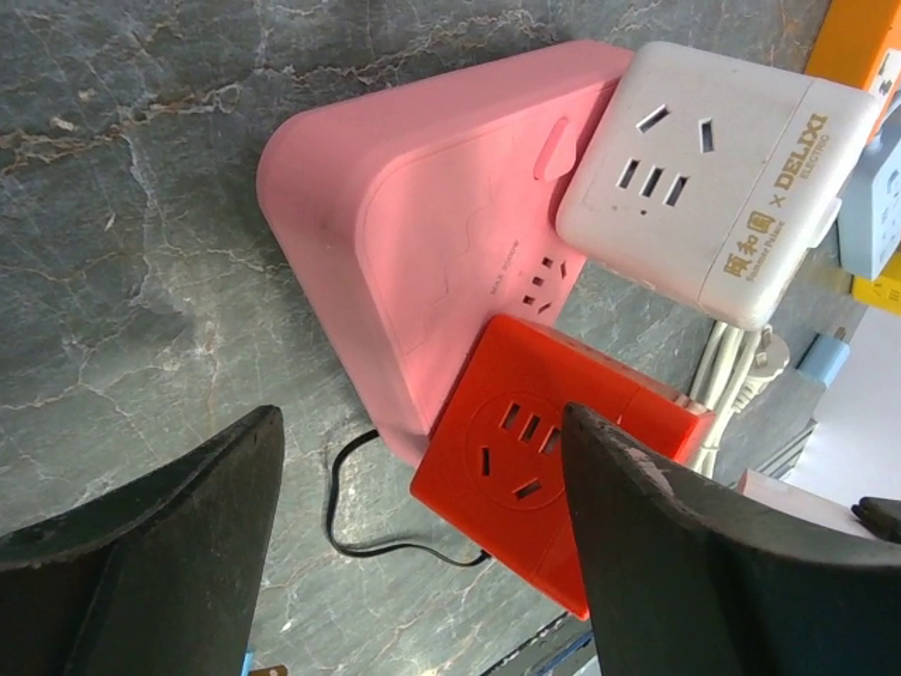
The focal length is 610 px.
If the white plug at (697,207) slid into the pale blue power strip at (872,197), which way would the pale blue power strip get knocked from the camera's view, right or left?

right

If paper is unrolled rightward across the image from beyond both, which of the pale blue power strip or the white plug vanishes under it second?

the pale blue power strip

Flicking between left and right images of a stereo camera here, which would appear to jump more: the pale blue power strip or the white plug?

the white plug

